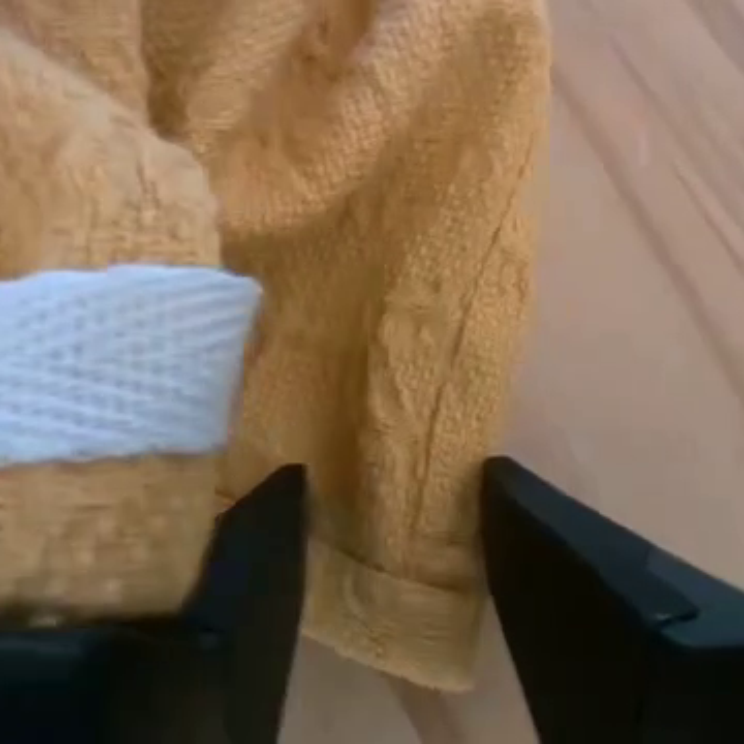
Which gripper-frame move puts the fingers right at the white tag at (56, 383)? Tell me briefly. 3.3 centimetres left, 3.6 centimetres up and 4.5 centimetres back from the fingertips.
